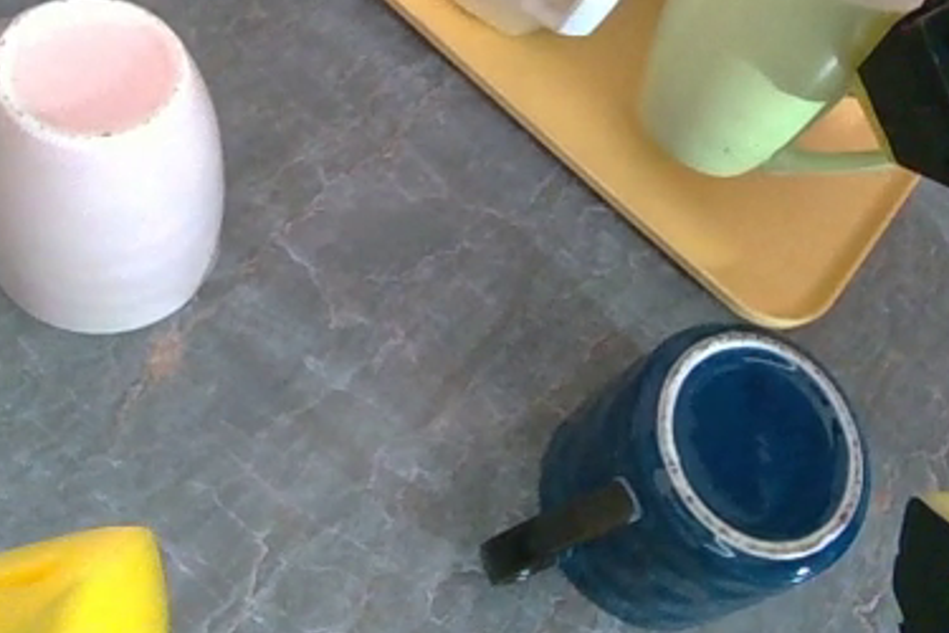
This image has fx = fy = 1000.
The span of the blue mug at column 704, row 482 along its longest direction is 112 millimetres.
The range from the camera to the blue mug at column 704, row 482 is 293 millimetres.
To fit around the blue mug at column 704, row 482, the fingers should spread 78 millimetres.
